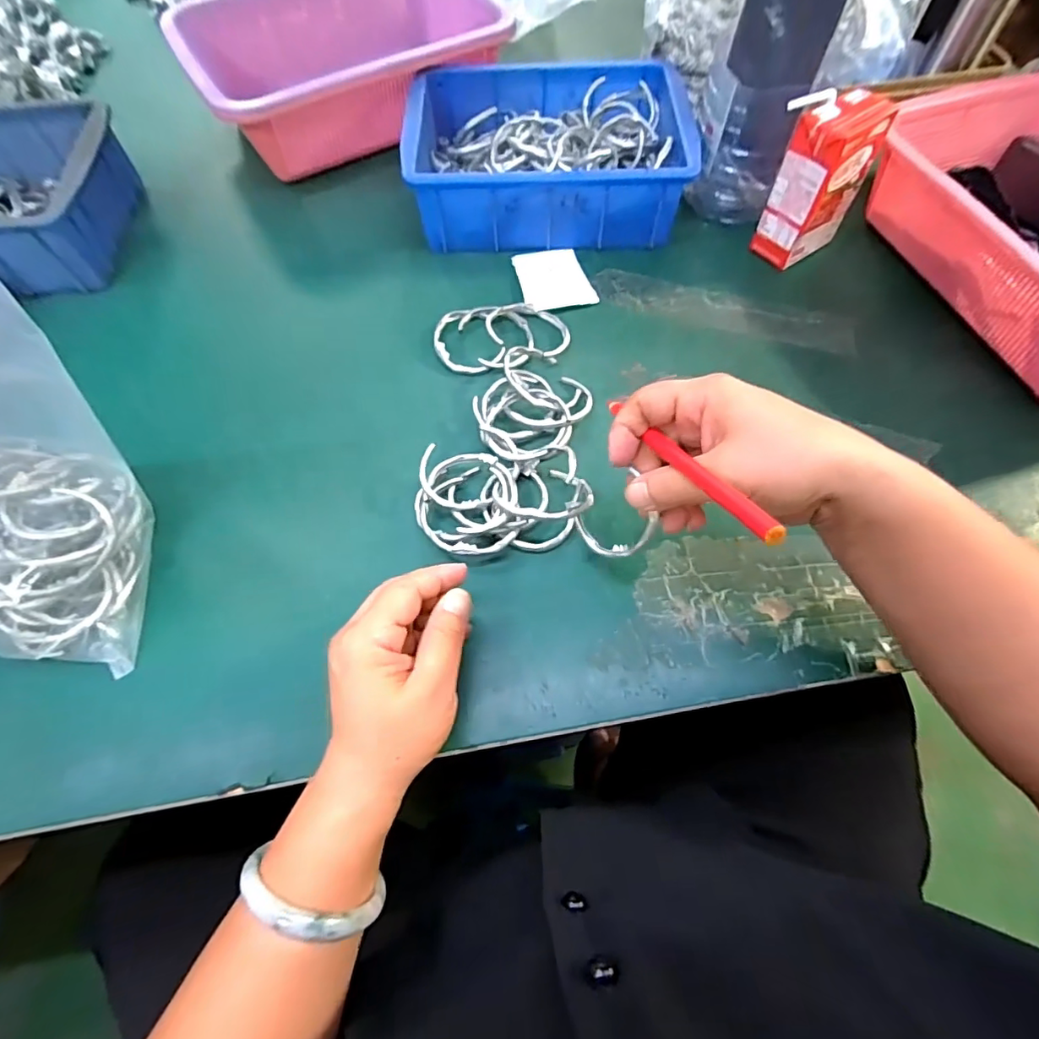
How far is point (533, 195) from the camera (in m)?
0.451
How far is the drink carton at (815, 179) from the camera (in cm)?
43.0
